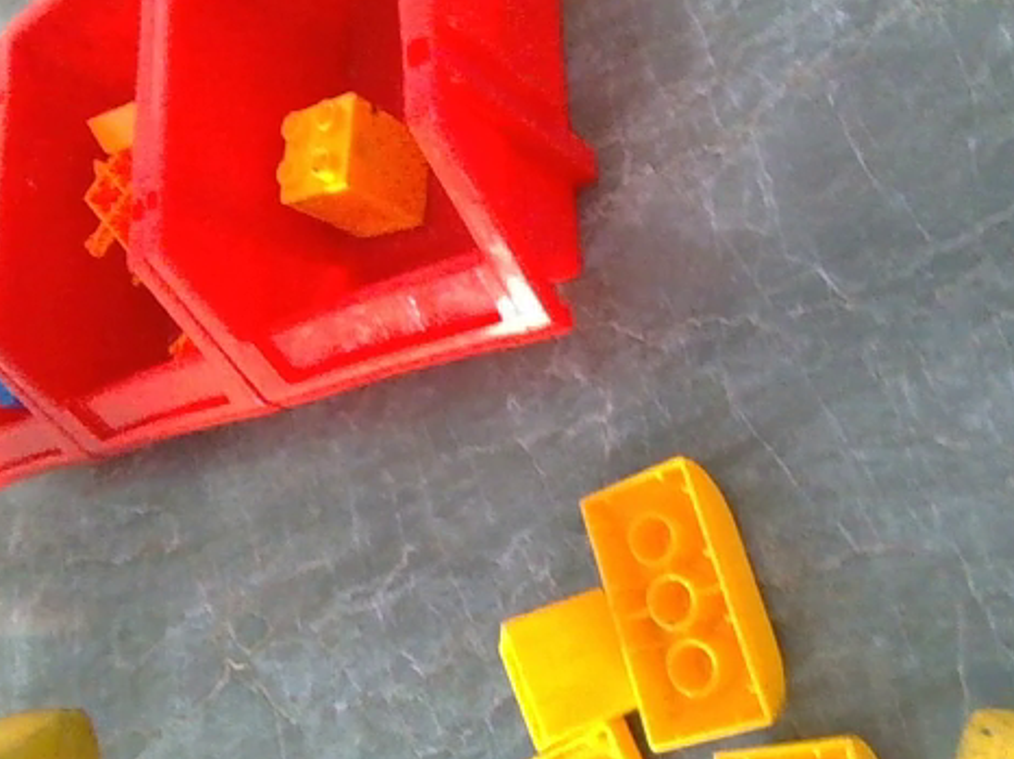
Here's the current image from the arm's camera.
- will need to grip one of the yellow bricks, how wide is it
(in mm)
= 36
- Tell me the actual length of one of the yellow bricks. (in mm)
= 64
